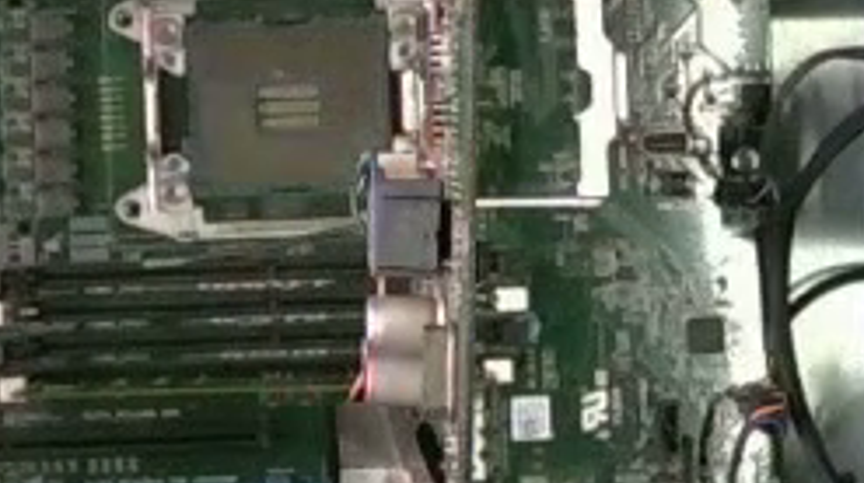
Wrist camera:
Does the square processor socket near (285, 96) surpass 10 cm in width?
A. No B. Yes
A
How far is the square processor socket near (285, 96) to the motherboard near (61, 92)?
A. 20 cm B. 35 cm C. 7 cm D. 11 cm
C
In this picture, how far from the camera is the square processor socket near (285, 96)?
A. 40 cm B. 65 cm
A
